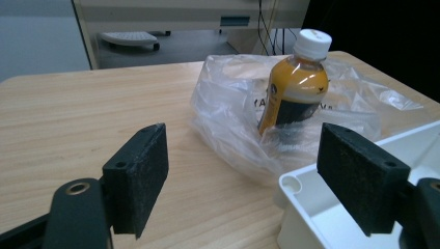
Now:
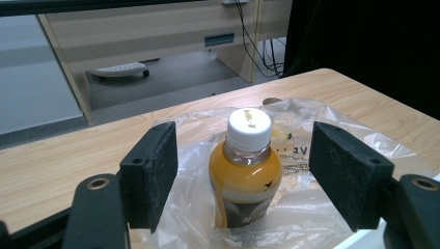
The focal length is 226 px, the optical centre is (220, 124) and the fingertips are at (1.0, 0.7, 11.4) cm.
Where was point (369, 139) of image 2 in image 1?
[385, 95]
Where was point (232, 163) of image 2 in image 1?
[296, 67]
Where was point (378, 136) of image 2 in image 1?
[392, 93]
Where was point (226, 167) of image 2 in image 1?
[290, 71]
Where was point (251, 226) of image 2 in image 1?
[300, 124]
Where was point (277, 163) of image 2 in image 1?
[326, 77]
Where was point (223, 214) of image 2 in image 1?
[276, 116]
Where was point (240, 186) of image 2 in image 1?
[300, 86]
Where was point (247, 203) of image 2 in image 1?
[302, 103]
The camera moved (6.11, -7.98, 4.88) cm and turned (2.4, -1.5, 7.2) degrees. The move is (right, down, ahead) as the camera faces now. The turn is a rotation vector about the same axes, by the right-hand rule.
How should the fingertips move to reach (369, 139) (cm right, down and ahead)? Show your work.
Match in image 1: (385, 95)
Lens distortion: small
Without the rotation = (385, 95) rotated by (-2.4, 1.5, -7.2) degrees = (389, 83)
Parallax in y = 83 − 139 = -56 px
Pixels from centre = 83 − 124 = -41 px
Depth = (focal length × move down − pixels from centre × move ahead) ÷ parallax = (226 × (-7.98) − (-41) × 4.88) ÷ (-56) = (-1803.48 − (-200.08)) ÷ (-56) = -1603.4 ÷ (-56) = 28.6 cm
Right of the camera ≈ 19.1 cm
Down from the camera ≈ 1.9 cm
From the fingertips = (right, down, depth) − fingertips = (19.1, 1.9, 28.6) − (1.0, 0.7, 11.4) = (18.1, 1.2, 17.2) cm
Would the fingertips close on that exact spot? no
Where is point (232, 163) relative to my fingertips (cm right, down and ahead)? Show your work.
Match in image 1: (296, 67)
Lens distortion: small
Without the rotation = (296, 67) rotated by (-2.4, 1.5, -7.2) degrees = (295, 67)
Parallax in y = 67 − 163 = -96 px
Pixels from centre = 67 − 124 = -57 px
Depth = (focal length × move down − pixels from centre × move ahead) ÷ parallax = (226 × (-7.98) − (-57) × 4.88) ÷ (-96) = (-1803.48 − (-278.16)) ÷ (-96) = -1525.32 ÷ (-96) = 15.9 cm
Right of the camera = (x − centre x) × depth ÷ focal length = (232 − 220) × 15.9 ÷ 226 = 0.8 cm
Down from the camera = (y − centre y) × depth ÷ focal length = (163 − 124) × 15.9 ÷ 226 = 2.7 cm
From the fingertips = (right, down, depth) − fingertips = (0.8, 2.7, 15.9) − (1.0, 0.7, 11.4) = (-0.2, 2.0, 4.5) cm
Would the fingertips close on that exact spot? no
